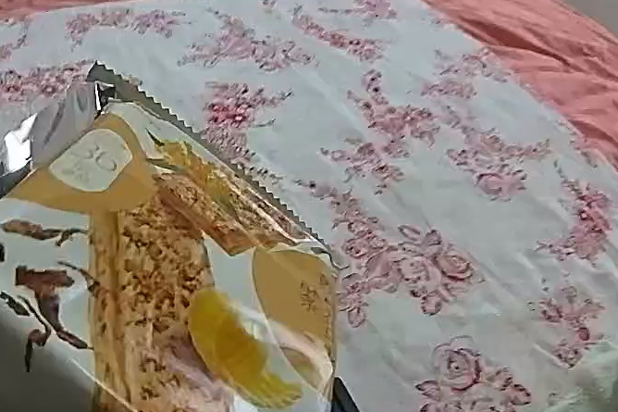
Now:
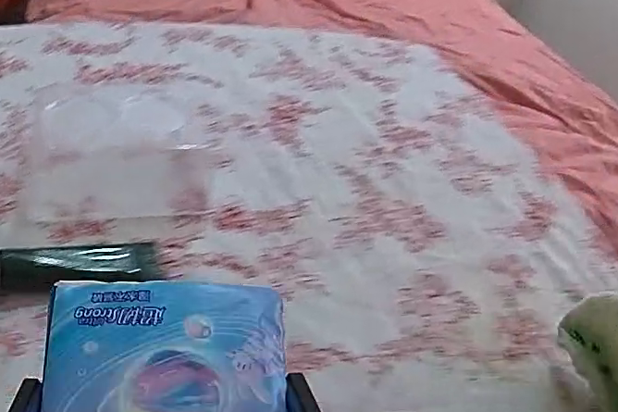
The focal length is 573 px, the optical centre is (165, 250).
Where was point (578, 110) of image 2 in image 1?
[576, 46]
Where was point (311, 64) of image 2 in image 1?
[265, 34]
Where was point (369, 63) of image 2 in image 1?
[342, 23]
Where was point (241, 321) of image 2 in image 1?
moved
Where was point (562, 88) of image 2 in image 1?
[555, 24]
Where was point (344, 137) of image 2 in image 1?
[314, 136]
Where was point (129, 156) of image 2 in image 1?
out of view
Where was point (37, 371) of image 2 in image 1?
out of view
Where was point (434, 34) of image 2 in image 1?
out of view
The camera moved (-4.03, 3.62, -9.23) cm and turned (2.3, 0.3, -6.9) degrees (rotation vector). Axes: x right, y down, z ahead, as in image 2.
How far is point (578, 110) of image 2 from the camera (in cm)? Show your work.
In image 1: (576, 46)
Lens distortion: too large to triangulate
Depth ≈ 102.8 cm
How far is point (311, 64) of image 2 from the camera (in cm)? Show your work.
In image 1: (265, 34)
Lens distortion: too large to triangulate
Depth ≈ 39.2 cm
